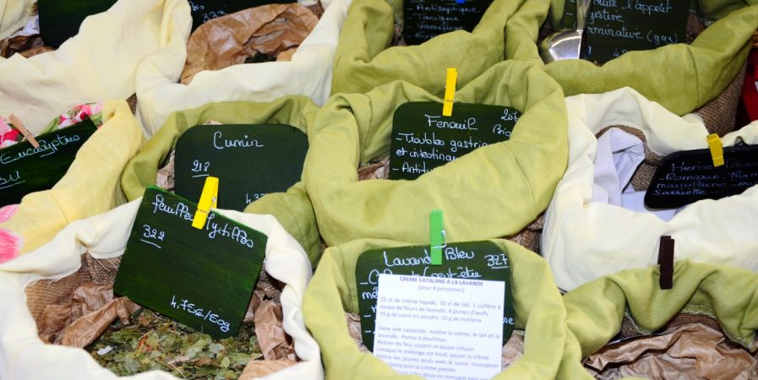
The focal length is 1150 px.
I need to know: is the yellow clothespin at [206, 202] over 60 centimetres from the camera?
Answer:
yes
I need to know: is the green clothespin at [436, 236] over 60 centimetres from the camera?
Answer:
yes
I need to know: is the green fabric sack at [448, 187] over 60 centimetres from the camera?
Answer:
yes
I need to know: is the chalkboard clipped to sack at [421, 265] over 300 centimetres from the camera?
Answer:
no
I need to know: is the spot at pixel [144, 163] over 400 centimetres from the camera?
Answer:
no
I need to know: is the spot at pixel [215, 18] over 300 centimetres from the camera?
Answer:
no
